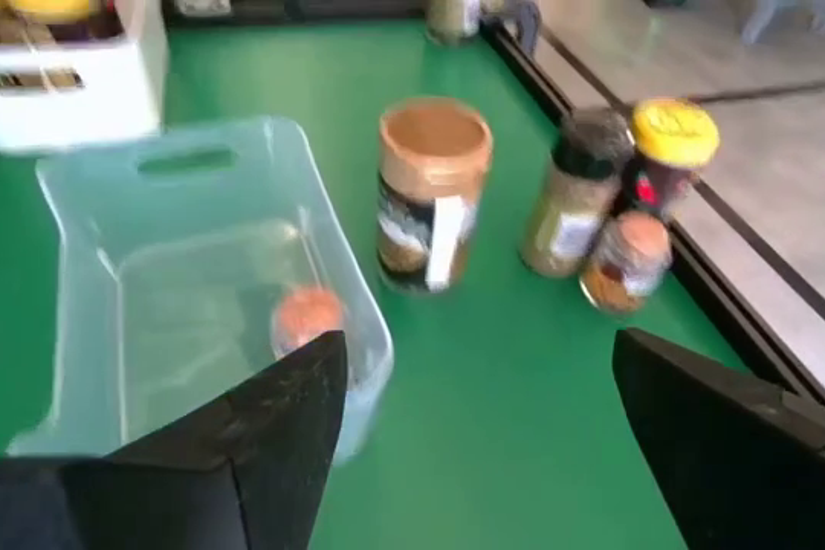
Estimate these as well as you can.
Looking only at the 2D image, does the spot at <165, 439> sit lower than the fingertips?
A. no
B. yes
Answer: B.
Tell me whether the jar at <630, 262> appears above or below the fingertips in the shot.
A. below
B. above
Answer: B.
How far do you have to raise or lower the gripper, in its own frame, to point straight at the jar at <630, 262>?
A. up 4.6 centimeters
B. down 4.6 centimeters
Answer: B.
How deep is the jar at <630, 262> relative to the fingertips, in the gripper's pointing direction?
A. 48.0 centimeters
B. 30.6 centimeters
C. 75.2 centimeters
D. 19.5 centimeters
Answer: D.
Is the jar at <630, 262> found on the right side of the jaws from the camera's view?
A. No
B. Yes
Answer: B.
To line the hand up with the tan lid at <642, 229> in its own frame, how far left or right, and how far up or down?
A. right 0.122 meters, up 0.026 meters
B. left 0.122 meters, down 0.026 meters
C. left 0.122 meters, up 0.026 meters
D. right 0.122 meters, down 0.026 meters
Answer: D.
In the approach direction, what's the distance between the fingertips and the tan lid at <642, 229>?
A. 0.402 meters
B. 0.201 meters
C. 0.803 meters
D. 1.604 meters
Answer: B.
